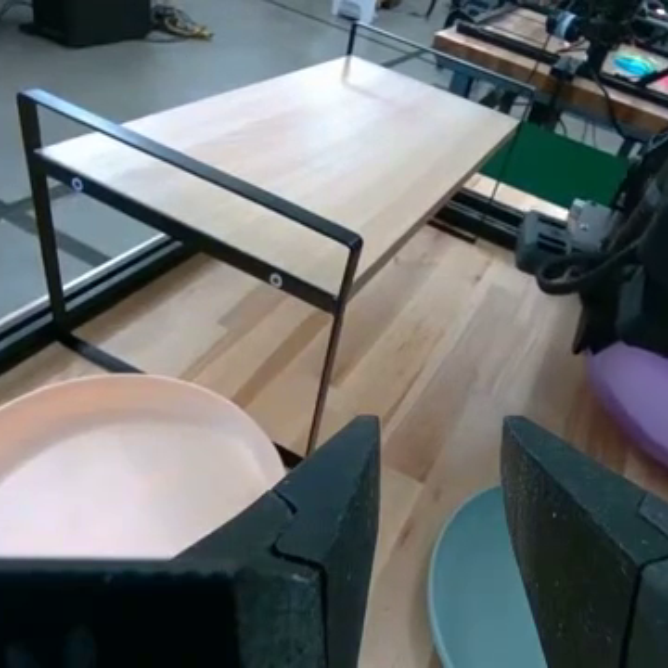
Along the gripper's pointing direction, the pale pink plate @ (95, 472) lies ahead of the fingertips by 20.8 centimetres.
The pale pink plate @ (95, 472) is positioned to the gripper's left.
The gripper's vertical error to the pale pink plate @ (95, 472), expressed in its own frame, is 13.9 centimetres down.
